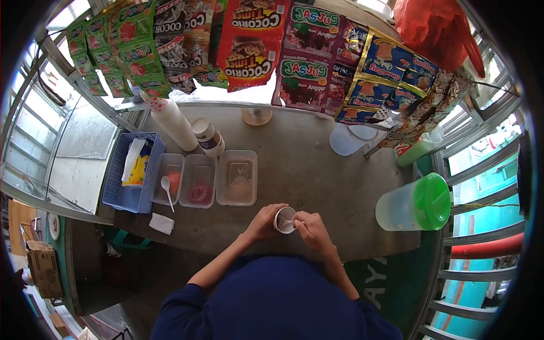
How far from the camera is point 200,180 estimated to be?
0.54 meters

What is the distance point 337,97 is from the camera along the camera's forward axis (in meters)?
0.26

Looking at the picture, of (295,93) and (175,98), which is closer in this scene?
(295,93)

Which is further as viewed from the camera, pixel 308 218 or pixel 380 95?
pixel 308 218

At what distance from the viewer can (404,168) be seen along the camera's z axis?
0.58 m

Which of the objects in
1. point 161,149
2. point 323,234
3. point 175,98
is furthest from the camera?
point 161,149

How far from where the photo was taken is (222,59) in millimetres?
166

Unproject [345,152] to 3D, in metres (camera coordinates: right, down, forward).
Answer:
(0.283, -0.080, 0.569)

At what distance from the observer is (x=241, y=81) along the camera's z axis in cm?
18.6

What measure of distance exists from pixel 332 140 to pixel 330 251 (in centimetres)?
37.9

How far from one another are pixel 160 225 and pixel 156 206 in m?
0.07

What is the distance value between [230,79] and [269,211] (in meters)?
0.33

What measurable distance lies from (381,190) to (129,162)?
904 millimetres

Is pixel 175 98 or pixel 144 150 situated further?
pixel 144 150

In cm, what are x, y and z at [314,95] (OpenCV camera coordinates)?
(6.6, -10.6, 20.7)

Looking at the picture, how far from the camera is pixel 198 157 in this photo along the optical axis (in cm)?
56.2

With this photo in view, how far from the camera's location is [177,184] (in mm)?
531

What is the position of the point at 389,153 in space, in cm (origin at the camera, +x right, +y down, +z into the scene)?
(54.1, -9.5, 61.1)

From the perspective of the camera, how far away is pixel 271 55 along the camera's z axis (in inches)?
6.85

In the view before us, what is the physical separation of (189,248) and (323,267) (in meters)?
0.40

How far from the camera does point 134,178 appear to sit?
475 mm

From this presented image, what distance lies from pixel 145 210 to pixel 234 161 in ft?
1.13

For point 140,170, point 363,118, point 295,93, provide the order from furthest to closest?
point 140,170, point 363,118, point 295,93
